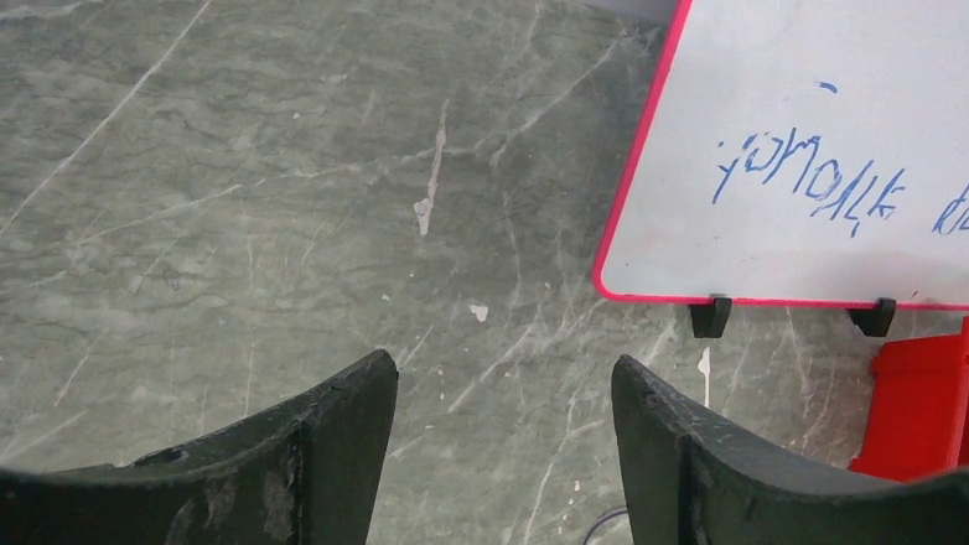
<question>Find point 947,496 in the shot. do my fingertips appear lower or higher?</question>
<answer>higher</answer>
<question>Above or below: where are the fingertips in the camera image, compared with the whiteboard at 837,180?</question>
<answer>below</answer>
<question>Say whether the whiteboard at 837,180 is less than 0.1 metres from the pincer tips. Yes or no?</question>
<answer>no</answer>
